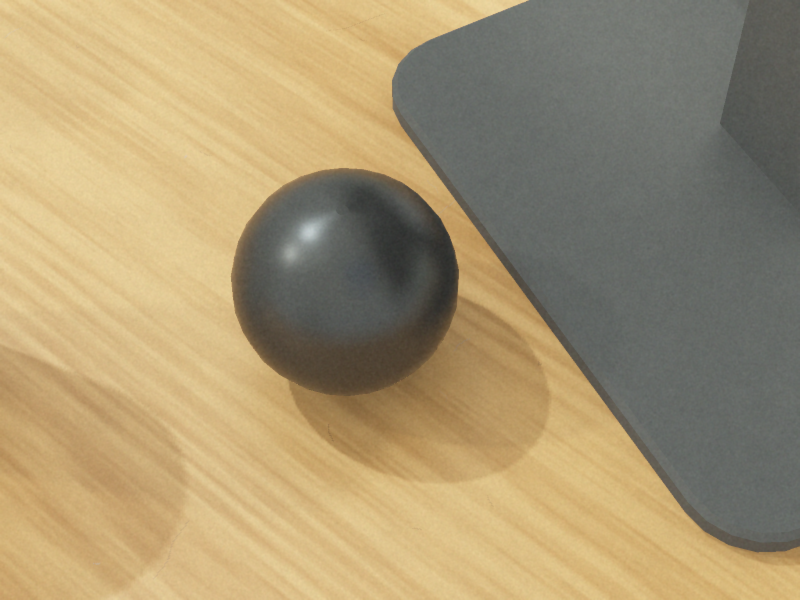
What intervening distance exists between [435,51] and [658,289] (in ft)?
0.40

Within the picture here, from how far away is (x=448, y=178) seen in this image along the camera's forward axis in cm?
53.4

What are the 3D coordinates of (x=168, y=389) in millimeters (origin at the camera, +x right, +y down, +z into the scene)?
(-70, 27, 496)

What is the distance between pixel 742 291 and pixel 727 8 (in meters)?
0.12

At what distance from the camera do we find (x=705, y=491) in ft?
1.52

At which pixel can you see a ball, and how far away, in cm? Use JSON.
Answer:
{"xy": [345, 281], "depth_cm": 44.5}

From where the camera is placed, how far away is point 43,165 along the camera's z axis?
547mm

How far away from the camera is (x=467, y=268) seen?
522mm

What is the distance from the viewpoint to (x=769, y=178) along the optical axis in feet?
1.74

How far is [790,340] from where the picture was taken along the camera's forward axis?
49.4cm

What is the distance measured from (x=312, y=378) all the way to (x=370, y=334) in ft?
0.08

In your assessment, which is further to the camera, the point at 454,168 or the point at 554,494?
the point at 454,168

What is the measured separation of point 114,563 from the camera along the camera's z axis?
46.2cm

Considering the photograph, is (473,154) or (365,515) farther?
(473,154)

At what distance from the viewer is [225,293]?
0.52 m

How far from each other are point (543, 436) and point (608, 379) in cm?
2.6

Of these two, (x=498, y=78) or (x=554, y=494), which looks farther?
(x=498, y=78)

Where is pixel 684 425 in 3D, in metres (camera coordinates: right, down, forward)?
(0.083, 0.037, 0.477)
